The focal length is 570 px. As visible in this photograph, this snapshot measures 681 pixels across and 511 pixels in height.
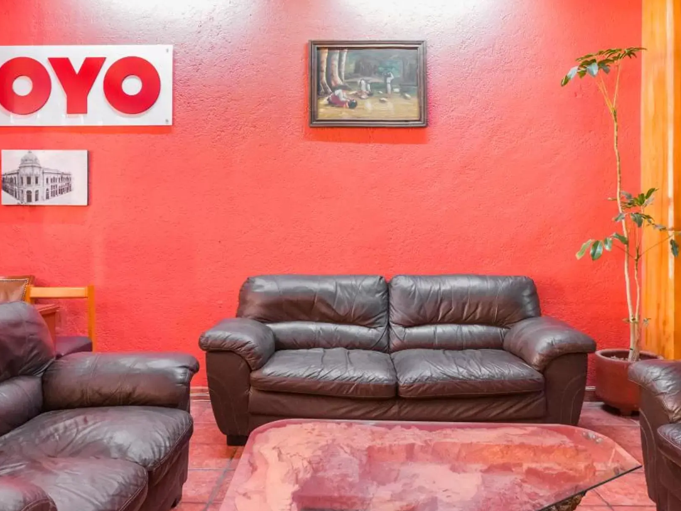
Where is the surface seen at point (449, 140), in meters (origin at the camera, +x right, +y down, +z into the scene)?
(0.73, -0.78, 3.86)

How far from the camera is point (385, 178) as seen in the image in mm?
3858

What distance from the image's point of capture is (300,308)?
3.53 metres

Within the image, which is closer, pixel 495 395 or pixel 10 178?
pixel 495 395

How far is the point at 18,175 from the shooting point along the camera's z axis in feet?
12.3

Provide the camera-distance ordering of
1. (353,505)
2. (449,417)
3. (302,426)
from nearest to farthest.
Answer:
(353,505)
(302,426)
(449,417)

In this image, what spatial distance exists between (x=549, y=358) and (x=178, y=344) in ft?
7.73

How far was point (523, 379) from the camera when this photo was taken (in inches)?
118

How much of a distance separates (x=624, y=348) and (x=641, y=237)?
29.4 inches

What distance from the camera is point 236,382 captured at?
2958 mm

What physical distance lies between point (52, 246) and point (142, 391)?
2.04 meters

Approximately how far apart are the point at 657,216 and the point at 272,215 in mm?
2516

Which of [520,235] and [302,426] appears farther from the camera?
[520,235]

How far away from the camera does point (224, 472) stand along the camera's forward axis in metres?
2.70

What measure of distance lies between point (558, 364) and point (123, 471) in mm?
2248

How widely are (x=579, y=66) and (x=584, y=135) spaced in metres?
0.58

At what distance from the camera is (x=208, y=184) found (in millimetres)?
3817

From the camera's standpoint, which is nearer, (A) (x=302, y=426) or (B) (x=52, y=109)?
(A) (x=302, y=426)

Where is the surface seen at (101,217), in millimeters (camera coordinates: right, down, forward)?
(-1635, -263, 3797)

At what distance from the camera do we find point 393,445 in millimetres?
1986

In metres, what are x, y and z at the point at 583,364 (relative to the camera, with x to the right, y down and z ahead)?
(1.27, 0.57, 3.05)

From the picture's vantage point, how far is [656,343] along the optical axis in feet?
12.5

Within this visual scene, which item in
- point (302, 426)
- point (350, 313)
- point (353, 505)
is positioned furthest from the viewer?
point (350, 313)
